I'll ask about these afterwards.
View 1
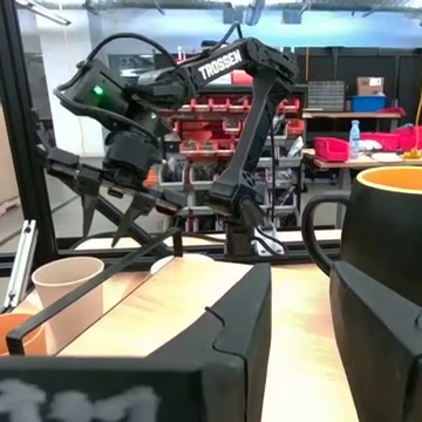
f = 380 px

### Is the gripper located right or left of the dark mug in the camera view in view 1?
left

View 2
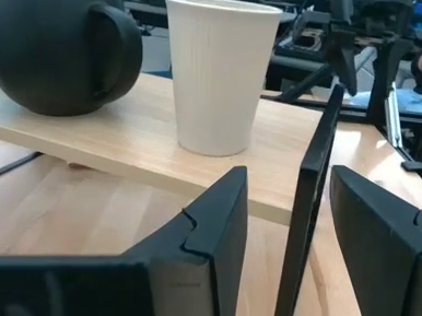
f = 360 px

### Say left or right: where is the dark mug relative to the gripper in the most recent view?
left

